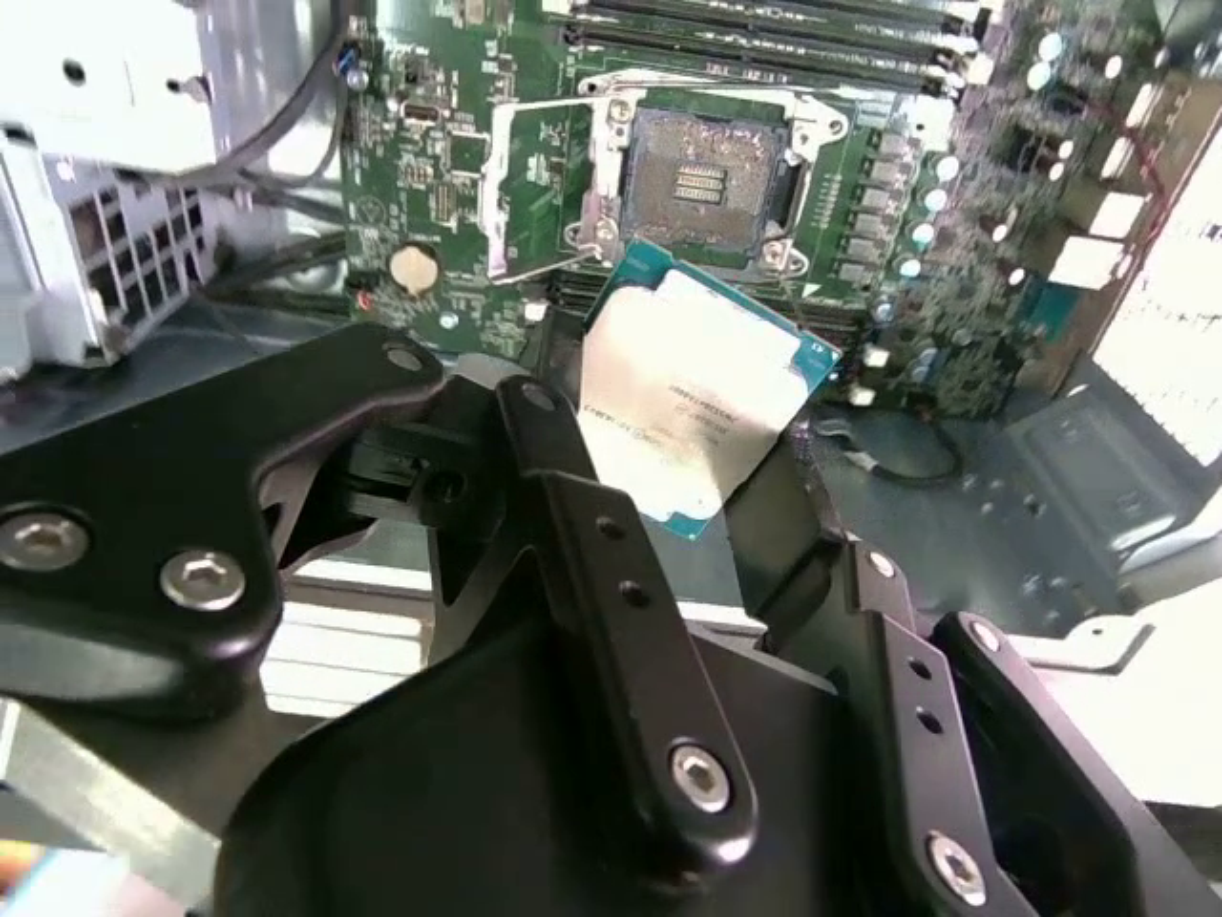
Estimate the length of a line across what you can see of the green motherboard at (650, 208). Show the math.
Physical size ≈ 29.3 cm
Endpoints: (346, 208), (1098, 208)
Size in pixels = 1098 - 346 = 752 px
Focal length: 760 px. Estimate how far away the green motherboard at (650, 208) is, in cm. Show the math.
Depth = focal length * physical size / size in pixels = 760 * 29.3 / 752 = 29.6 cm
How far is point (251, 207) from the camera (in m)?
0.326
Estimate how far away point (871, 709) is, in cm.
8.4
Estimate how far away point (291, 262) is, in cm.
33.5
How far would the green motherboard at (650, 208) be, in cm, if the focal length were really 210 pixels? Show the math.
Depth = focal length * physical size / size in pixels = 210 * 29.3 / 752 = 8.2 cm
